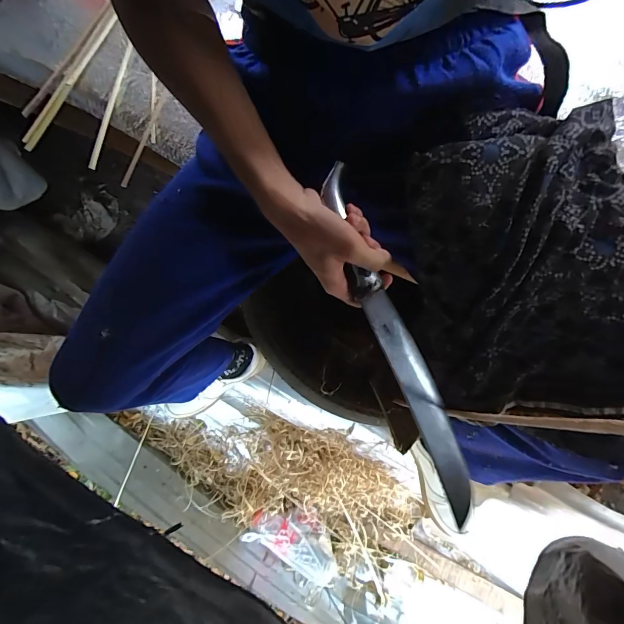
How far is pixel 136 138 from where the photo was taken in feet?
1.724

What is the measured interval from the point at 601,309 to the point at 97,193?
1.158 meters

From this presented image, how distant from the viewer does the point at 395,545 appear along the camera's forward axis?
2.956ft

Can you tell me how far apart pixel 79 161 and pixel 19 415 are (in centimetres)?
65.6

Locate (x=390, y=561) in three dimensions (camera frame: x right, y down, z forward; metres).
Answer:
(0.198, 0.626, 0.900)

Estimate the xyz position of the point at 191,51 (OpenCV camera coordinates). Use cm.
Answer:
(-9.9, -21.4, 29.6)

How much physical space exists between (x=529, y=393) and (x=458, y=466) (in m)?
0.110

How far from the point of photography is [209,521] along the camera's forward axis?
0.879 m

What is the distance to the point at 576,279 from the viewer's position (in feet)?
1.106

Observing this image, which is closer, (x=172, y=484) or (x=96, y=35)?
(x=96, y=35)

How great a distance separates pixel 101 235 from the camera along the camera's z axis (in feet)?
3.352

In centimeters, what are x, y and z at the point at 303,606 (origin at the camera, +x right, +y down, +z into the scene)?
(-2.1, 68.8, 84.0)

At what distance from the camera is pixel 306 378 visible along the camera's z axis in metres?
0.637

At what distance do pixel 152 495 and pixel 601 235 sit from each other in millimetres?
1019

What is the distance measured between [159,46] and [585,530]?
1.102m

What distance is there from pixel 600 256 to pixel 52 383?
0.575 metres

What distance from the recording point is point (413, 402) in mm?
375

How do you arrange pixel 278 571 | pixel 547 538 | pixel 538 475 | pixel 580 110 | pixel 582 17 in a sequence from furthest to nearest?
pixel 278 571 > pixel 547 538 > pixel 582 17 > pixel 538 475 > pixel 580 110

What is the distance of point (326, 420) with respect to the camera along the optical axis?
886 millimetres

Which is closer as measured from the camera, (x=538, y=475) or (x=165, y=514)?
(x=538, y=475)

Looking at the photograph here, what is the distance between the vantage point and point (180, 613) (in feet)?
1.343

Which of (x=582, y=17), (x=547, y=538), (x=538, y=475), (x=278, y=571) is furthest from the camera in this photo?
(x=278, y=571)

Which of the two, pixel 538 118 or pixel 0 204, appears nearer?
pixel 538 118
